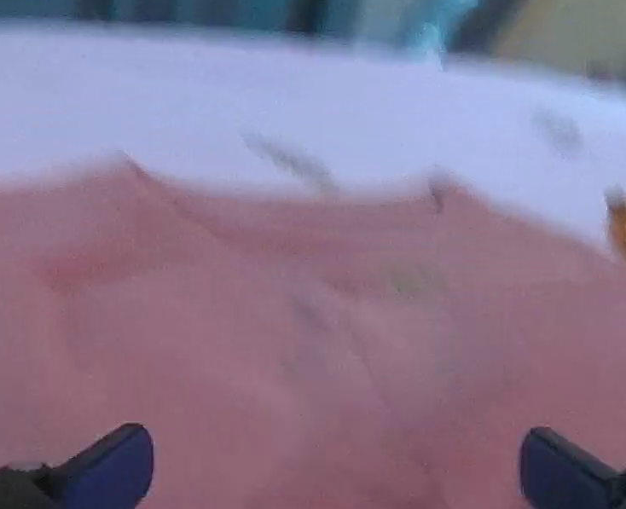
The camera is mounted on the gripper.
When you look at this picture and think about how far things are from the camera, which would you say is nearer, pixel (264,83) or pixel (560,289)? Answer in a sentence. -> In the depth comparison of pixel (264,83) and pixel (560,289), the closer one is pixel (560,289).
When you look at this picture and think about how far things are from the camera, which would you say is nearer, pixel (372,114) or pixel (174,345)? Answer in a sentence. -> In the depth comparison of pixel (372,114) and pixel (174,345), the closer one is pixel (174,345).
When you look at this picture and think about how far things are from the camera, which would you say is nearer, pixel (339,359) or pixel (55,193)? Answer in a sentence. -> In the depth comparison of pixel (339,359) and pixel (55,193), the closer one is pixel (339,359).
Where along the depth axis is pixel (375,360), counting from the camera, in cm? Answer in a sentence. -> Pixel (375,360) appears at a camera distance of 23.8 cm.
